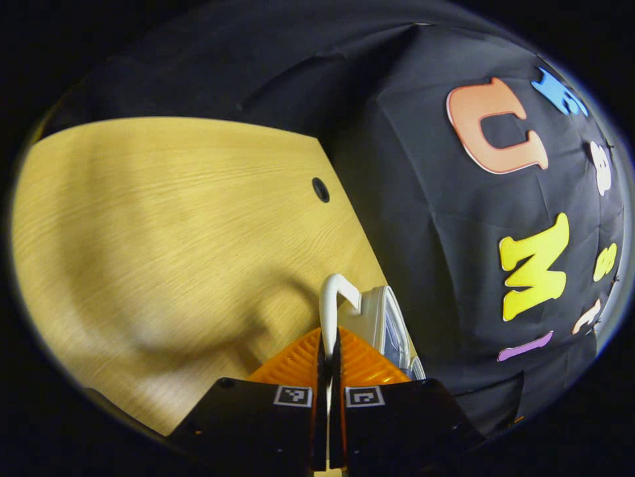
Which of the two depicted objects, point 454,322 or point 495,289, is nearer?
point 495,289

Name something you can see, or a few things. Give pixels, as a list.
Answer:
- small white suitcase (383, 323)

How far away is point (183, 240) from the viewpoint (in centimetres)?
11.9

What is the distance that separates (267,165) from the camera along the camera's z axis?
9.37 inches

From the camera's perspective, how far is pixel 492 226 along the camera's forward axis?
37.7cm

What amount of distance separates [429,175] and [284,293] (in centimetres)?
41.0

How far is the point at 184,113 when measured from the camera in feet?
1.085

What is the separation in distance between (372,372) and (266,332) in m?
0.095

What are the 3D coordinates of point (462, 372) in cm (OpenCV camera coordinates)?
(59.7, 65.0, 54.7)

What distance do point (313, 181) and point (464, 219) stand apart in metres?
0.356

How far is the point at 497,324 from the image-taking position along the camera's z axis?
0.440 meters

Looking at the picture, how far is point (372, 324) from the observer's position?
7.17 inches

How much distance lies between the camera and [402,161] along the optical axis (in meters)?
0.407

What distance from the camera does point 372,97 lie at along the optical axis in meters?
0.359

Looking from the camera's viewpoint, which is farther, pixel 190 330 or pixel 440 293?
pixel 440 293

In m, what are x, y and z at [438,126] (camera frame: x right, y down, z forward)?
(0.260, -0.283, 0.344)

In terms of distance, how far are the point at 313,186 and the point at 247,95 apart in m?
0.321

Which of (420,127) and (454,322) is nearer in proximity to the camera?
(420,127)
